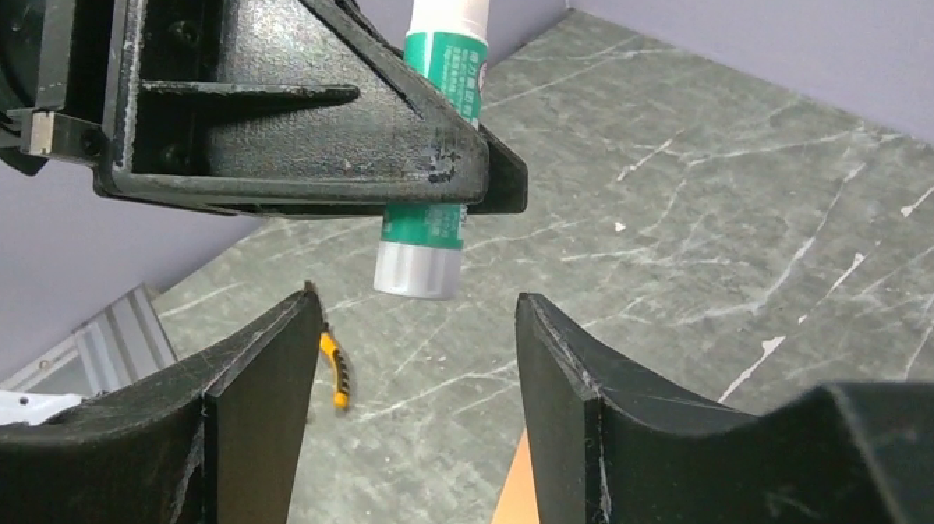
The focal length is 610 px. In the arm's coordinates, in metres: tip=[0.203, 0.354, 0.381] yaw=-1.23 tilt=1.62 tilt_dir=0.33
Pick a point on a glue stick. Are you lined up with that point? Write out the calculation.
Glue stick: at (442, 66)
Spot straight below the gripper: (418, 305)
Gap right in the picture: about 0.018 m
Gap up in the picture: about 0.030 m
Picture right, in the arm's axes = (cos(yaw), sin(yaw)) = (cos(-1.23), sin(-1.23)) = (0.334, -0.942)
Picture up, in the arm's axes = (-sin(yaw), cos(yaw)) = (0.942, 0.334)
Move = gap right * picture right + gap up * picture up = 0.018 * (0.334, -0.942) + 0.030 * (0.942, 0.334) = (0.034, -0.007) m
New position = tip + move = (0.203, 0.354) + (0.034, -0.007) = (0.237, 0.347) m
Length of the move = sqrt(0.034^2 + (-0.007)^2) = 0.035 m
Lined up (within 0.02 m)? 0.035 >= 0.02, so no
